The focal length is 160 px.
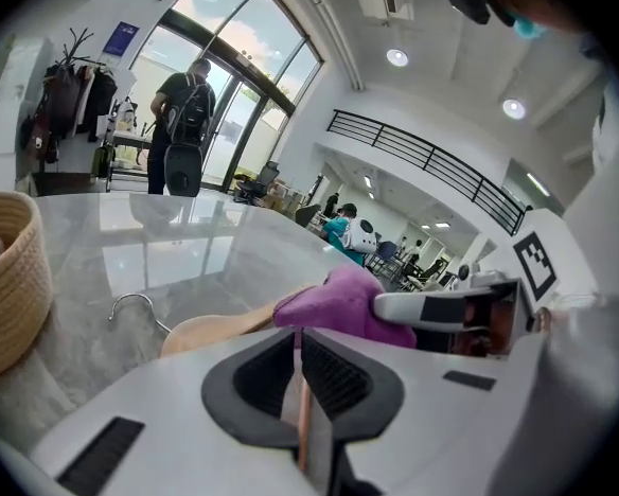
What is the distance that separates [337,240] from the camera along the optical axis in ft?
6.120

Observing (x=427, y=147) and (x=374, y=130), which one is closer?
(x=427, y=147)

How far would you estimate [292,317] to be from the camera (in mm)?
131

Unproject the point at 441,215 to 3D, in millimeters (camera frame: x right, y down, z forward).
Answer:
(4122, -1003, 4237)

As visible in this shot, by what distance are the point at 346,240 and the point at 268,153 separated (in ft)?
11.365

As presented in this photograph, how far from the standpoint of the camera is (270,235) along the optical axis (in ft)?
1.598

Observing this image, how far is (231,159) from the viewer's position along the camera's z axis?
10.015 ft

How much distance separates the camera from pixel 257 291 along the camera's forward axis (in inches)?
9.66

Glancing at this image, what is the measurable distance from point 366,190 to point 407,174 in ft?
10.448

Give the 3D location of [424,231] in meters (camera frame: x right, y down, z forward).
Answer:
(4.933, -0.704, 6.137)

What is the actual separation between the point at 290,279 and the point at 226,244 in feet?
0.518

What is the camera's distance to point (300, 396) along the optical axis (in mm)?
134

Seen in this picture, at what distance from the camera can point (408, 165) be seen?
3531 mm

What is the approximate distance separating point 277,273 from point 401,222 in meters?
7.155

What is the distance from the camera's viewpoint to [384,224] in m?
6.527

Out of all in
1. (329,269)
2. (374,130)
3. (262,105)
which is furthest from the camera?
(374,130)

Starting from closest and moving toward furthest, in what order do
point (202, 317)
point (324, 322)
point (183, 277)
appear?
point (324, 322), point (202, 317), point (183, 277)

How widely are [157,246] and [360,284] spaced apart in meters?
0.297

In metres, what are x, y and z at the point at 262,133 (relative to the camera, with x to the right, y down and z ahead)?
(-1.090, -2.774, 3.267)

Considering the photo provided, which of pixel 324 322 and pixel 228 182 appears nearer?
pixel 324 322

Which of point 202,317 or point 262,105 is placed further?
point 262,105

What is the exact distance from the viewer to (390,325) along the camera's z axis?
0.411 feet

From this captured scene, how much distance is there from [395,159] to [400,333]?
4.778m
